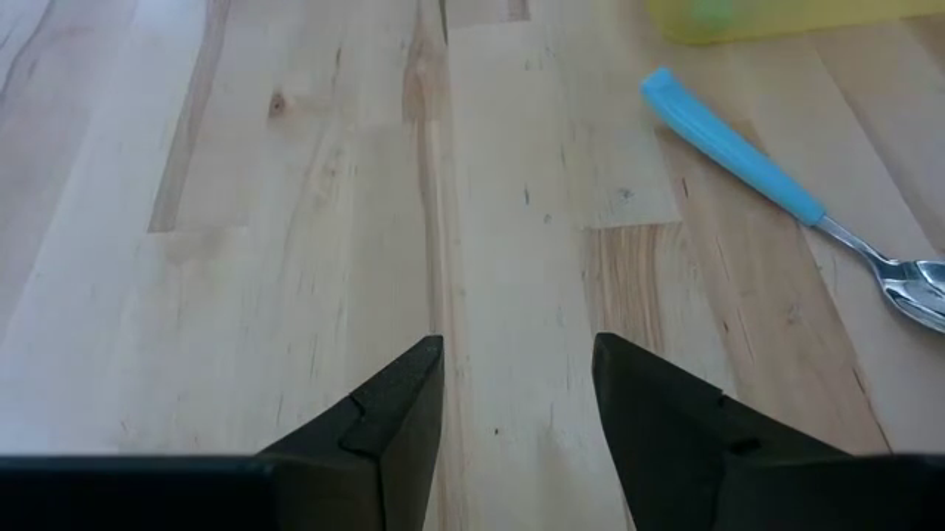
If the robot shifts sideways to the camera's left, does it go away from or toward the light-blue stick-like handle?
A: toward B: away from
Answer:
B: away from
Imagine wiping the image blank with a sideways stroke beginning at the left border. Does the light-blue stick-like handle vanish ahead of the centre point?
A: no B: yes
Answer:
A: no
